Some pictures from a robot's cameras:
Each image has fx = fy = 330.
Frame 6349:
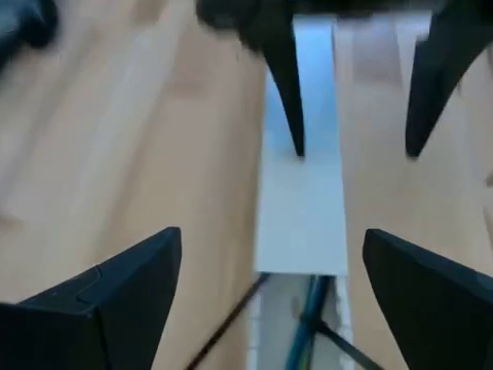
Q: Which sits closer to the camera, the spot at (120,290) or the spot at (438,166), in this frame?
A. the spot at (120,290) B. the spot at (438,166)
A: A.
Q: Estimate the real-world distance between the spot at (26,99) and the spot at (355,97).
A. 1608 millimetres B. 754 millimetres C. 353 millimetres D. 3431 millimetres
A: C.
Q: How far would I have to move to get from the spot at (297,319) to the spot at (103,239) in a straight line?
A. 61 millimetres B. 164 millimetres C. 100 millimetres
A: B.
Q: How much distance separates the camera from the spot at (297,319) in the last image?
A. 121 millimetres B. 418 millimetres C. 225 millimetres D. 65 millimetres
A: C.
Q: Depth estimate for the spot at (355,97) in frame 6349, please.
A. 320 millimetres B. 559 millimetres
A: A.
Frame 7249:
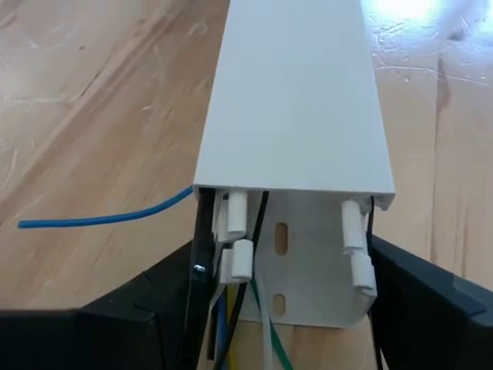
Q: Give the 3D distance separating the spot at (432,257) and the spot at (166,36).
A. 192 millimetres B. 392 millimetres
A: A.
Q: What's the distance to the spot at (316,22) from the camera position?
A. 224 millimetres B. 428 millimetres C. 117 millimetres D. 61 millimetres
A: C.
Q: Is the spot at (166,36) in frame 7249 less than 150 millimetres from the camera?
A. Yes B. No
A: B.
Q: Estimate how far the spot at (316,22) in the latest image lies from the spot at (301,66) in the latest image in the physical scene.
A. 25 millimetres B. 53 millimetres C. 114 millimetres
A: A.
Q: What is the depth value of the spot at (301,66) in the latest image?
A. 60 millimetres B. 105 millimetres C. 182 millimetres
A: B.
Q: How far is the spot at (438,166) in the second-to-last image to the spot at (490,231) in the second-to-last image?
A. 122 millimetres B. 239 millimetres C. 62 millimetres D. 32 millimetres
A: C.
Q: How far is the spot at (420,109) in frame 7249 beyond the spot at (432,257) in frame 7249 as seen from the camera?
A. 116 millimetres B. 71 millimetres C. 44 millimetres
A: C.
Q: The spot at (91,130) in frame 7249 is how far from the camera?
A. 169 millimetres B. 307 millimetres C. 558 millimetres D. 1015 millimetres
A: A.
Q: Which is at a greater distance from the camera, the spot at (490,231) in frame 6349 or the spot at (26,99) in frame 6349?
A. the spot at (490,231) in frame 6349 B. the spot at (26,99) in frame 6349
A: B.
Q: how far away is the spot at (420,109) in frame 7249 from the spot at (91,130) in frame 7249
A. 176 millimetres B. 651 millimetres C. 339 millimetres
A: A.
